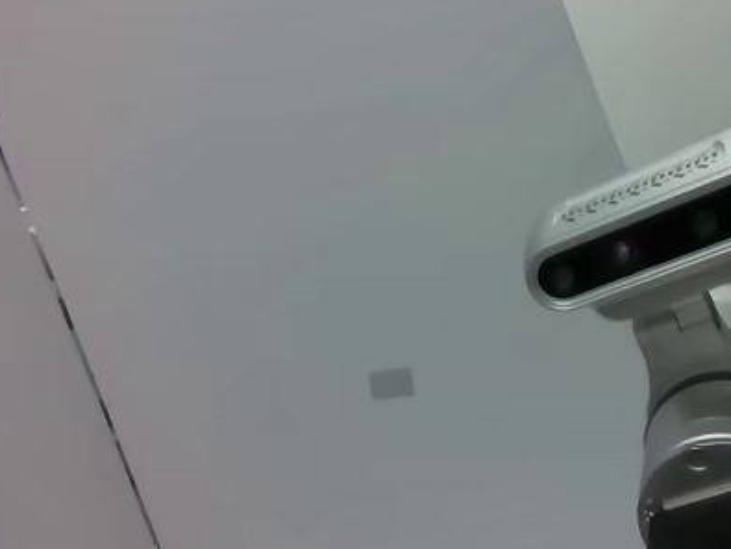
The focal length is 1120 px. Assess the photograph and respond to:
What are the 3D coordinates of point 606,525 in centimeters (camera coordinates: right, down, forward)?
(16.7, 17.5, 78.7)

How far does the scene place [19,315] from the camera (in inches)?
30.56

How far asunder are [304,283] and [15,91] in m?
0.235

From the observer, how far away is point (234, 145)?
77.3 cm

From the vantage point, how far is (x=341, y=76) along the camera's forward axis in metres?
0.758

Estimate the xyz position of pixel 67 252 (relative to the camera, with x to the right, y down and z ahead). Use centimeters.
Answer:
(-20.4, -1.6, 79.4)

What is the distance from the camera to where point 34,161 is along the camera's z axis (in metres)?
0.788

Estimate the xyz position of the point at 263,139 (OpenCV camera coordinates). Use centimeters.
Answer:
(-6.9, -9.2, 77.0)

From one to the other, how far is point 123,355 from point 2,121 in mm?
180

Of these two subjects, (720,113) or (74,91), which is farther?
(720,113)

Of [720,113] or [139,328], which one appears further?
[720,113]

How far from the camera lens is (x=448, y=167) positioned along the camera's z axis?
760 mm

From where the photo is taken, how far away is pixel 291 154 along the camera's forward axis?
0.770 meters

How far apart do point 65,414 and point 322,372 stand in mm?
174

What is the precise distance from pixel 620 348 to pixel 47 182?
409 millimetres

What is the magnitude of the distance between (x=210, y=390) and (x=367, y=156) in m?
0.198

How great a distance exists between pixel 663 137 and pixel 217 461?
1.651m

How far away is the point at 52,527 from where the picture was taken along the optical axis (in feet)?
2.459

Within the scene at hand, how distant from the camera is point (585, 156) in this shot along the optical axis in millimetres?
750

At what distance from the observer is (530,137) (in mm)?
752

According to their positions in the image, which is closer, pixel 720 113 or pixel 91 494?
pixel 91 494
